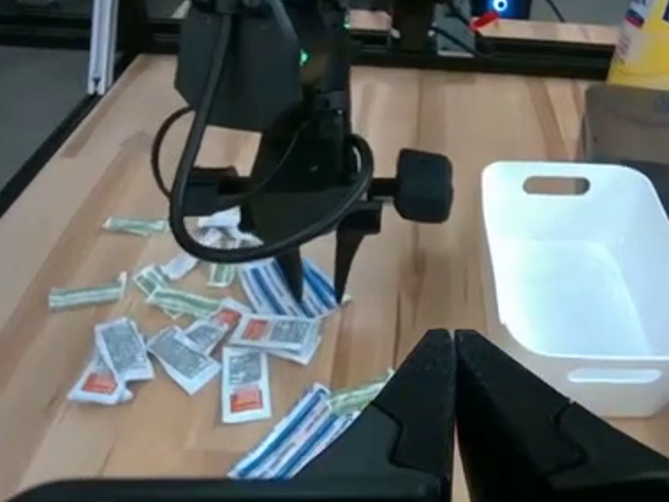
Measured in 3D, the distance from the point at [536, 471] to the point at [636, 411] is 14.6 inches.
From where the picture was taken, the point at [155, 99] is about 27.7 inches away.
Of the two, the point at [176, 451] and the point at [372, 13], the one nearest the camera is the point at [176, 451].
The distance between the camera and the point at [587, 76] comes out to 28.6 inches.
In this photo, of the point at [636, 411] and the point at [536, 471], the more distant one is the point at [636, 411].
